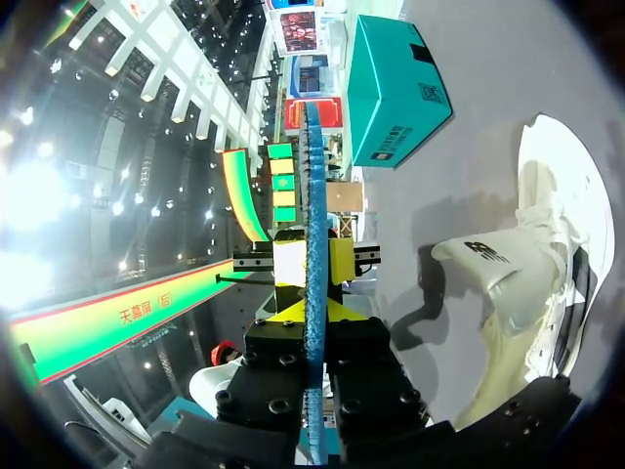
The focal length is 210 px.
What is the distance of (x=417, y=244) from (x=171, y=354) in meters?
6.91

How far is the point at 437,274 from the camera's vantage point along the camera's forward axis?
368 millimetres

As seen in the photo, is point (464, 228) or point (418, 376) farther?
point (418, 376)

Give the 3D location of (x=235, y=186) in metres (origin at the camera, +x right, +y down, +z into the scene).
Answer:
(-2.920, -1.395, 6.995)

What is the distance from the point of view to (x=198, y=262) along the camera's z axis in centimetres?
593.7

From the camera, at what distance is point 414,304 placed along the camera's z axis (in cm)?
46.9

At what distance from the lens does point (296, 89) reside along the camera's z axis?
6654mm

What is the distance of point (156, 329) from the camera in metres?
3.83

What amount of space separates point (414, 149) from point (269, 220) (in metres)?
7.53

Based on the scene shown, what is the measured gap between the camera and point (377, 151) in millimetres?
497

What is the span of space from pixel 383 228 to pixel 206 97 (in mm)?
7417

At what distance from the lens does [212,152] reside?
638.8 centimetres

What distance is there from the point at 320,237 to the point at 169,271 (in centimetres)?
634.4

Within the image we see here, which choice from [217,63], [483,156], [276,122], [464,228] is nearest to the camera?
[483,156]

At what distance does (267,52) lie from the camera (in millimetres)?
6796

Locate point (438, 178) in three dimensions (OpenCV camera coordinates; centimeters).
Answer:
(24.7, -9.4, 36.1)

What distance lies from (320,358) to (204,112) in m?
7.57

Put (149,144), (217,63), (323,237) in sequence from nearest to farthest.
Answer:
(323,237)
(149,144)
(217,63)

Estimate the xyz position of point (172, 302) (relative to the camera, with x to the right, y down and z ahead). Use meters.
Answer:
(-4.079, 2.189, 4.511)

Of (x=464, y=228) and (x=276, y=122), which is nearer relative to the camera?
(x=464, y=228)

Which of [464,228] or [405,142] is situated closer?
[464,228]

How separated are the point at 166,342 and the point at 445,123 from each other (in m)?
6.88

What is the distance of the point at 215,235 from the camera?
22.369 feet
